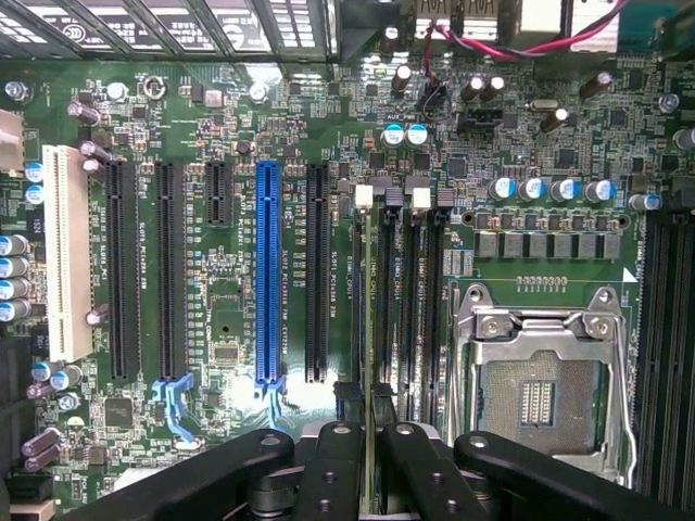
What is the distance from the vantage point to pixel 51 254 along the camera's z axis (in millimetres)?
168

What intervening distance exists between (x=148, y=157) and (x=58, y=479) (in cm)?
14.9

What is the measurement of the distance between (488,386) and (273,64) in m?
0.165

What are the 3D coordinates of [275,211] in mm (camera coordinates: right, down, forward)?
(-29, -22, 172)

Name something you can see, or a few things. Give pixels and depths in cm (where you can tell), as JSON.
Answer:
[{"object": "ram", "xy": [368, 326]}, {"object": "open CPU socket", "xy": [541, 391], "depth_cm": 18.5}]

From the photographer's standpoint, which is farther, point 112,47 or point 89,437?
point 89,437

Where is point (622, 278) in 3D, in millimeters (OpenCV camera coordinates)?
(120, 6, 184)

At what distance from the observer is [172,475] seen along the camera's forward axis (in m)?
0.083

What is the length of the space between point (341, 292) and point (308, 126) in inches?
2.81

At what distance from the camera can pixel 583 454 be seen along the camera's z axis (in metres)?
0.187

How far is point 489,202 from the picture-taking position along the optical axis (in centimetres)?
18.2

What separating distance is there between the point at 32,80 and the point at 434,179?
174 millimetres

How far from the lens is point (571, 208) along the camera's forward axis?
7.17 inches

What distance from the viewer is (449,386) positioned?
18.6 centimetres

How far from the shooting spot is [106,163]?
171mm

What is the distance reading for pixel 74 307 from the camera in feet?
0.565
